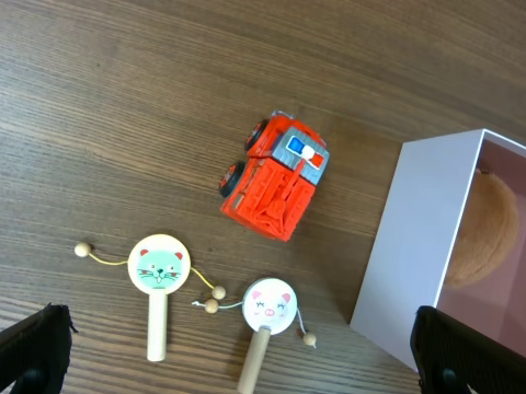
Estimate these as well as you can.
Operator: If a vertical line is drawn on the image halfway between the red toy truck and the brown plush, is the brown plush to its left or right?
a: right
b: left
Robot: a
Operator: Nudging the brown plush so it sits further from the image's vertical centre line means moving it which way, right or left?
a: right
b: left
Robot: a
